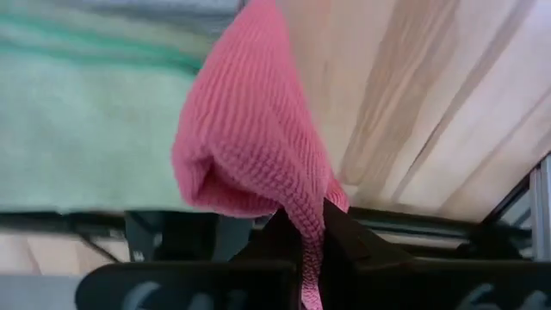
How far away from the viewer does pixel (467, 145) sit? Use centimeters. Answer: 28.2
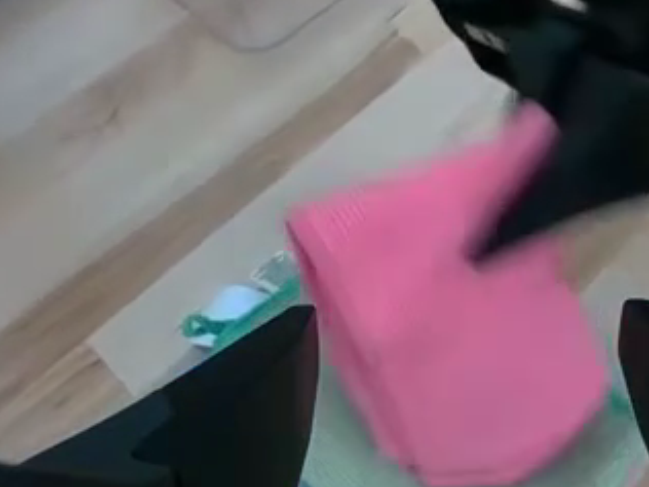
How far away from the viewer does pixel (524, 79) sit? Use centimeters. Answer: 22.7
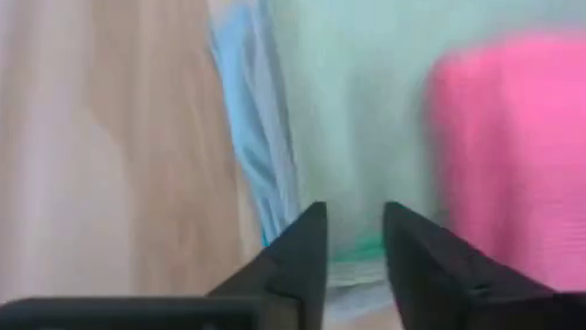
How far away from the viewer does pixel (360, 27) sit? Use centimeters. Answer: 14.2
